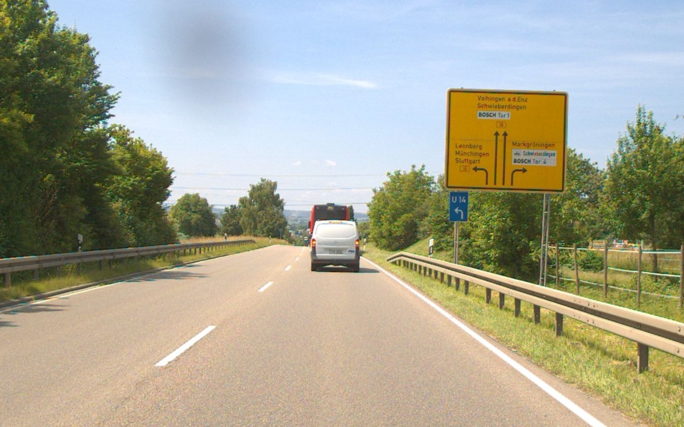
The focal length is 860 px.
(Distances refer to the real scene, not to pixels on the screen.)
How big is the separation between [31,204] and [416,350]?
73.5 ft

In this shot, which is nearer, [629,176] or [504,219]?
[629,176]

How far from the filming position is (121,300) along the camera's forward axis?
1881cm

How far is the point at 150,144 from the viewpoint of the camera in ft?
149

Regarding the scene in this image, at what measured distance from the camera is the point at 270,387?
840cm

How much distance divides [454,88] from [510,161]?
2.80 metres

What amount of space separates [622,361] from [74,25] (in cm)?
2477

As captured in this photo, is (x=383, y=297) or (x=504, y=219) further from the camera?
(x=504, y=219)

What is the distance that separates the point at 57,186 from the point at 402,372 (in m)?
28.9

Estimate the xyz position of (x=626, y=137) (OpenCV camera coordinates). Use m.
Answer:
(10.06, -2.56, 30.29)

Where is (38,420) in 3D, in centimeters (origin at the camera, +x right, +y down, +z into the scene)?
(-246, 160, 703)

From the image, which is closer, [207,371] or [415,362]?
[207,371]

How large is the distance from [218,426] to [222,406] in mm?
701

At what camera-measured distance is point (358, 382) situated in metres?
8.80

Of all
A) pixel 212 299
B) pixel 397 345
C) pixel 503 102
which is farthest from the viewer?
pixel 503 102

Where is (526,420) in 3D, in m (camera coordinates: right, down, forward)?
(1.51, 1.62, 7.01)

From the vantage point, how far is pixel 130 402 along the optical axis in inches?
304

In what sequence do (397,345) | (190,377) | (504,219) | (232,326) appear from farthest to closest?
(504,219) → (232,326) → (397,345) → (190,377)

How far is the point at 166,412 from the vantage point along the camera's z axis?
7310mm

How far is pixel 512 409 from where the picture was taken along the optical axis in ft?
24.5

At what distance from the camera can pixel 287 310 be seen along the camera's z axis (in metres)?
16.3

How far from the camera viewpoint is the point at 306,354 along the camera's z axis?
10618mm

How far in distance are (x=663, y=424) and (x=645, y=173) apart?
78.2ft
